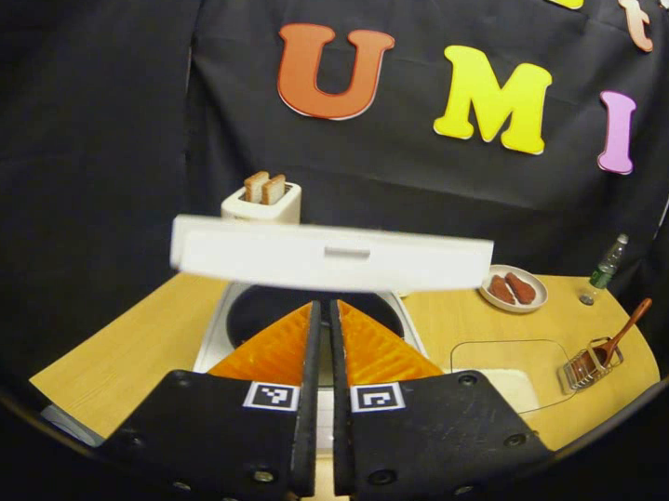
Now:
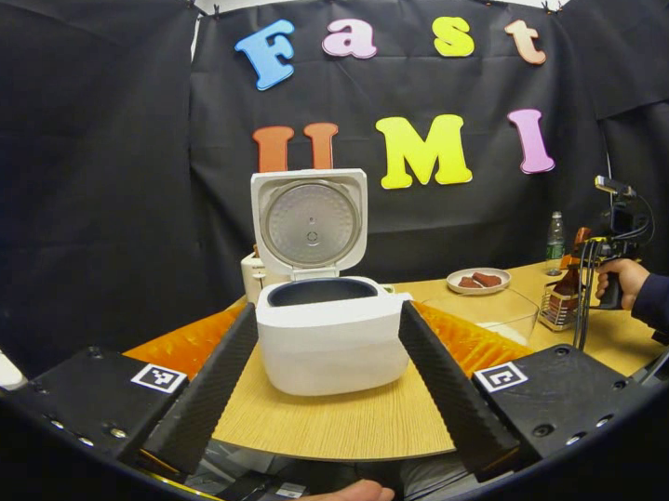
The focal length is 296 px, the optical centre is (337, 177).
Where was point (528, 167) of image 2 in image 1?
[604, 162]
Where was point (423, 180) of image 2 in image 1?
[486, 136]
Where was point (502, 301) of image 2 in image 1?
[531, 332]
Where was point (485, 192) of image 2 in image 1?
[550, 175]
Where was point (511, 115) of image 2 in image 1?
[604, 94]
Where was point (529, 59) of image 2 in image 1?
[637, 41]
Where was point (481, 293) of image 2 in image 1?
[511, 310]
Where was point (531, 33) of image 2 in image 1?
[643, 17]
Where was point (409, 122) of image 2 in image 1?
[488, 59]
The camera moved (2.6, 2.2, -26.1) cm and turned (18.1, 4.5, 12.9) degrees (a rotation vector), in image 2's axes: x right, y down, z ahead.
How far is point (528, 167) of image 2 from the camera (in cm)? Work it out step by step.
In image 1: (604, 162)
Lens distortion: too large to triangulate
Depth by eye ≈ 99.6 cm
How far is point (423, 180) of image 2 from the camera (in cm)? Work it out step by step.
In image 1: (486, 136)
Lens distortion: too large to triangulate
Depth by eye ≈ 106.0 cm
